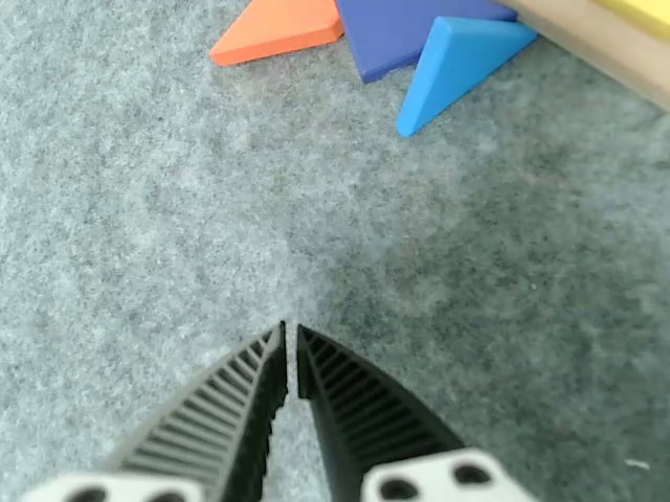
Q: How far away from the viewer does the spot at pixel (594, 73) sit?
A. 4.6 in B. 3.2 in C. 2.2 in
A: A
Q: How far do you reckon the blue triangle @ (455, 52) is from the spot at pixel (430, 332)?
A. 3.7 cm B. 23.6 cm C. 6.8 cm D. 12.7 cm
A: C
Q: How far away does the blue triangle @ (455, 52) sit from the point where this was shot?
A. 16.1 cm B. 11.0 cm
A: B
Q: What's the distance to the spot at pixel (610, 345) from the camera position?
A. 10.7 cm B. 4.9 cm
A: A
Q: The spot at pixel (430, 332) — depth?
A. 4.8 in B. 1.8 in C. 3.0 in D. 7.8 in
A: A
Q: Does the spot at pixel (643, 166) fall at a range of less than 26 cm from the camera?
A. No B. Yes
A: B
